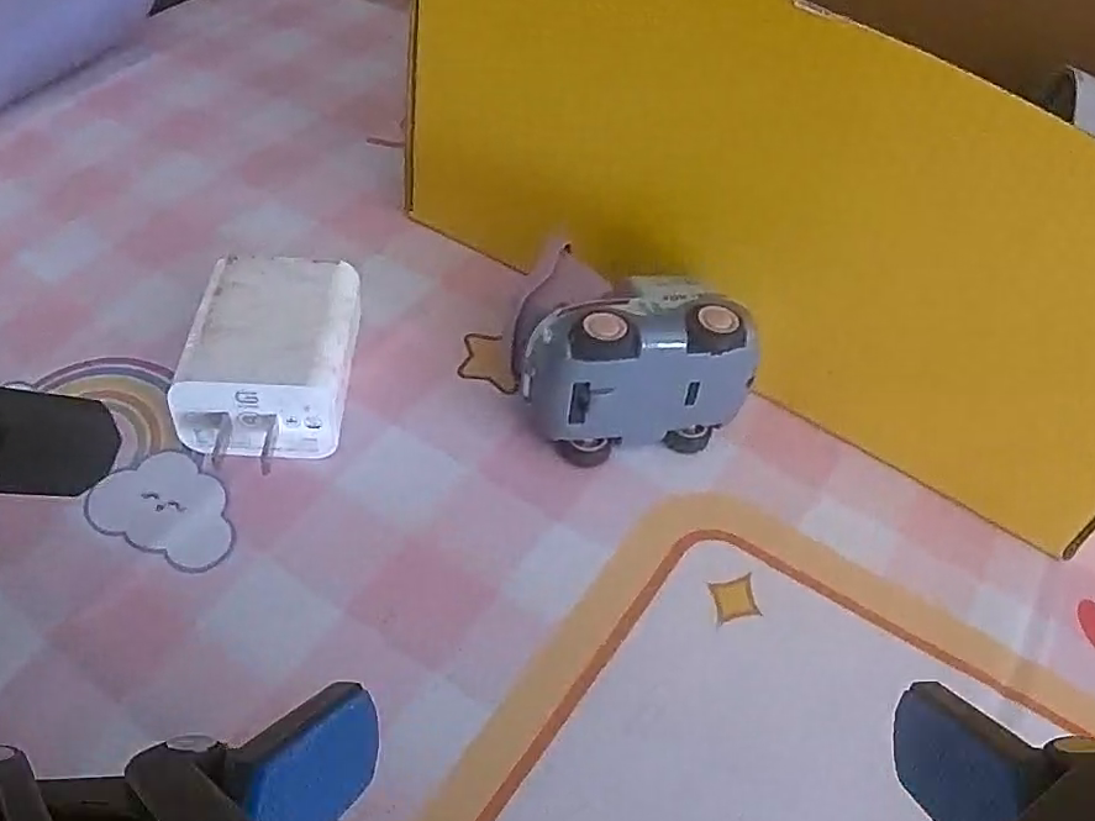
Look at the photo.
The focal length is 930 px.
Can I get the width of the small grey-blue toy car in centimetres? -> 4.2 cm
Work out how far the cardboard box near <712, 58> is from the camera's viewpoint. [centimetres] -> 20.5 cm
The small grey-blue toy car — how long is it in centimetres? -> 6.0 cm
